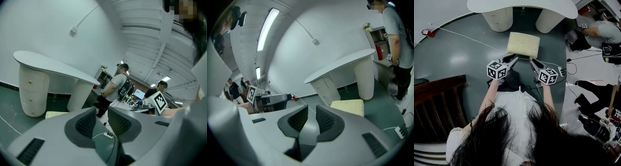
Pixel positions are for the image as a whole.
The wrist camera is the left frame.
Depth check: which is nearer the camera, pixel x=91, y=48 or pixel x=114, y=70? pixel x=91, y=48
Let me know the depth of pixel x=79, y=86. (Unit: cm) approx. 77.3 centimeters
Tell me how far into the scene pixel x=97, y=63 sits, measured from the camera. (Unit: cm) approx. 122.9 centimeters
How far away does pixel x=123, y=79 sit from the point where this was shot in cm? approx. 100.1 centimeters
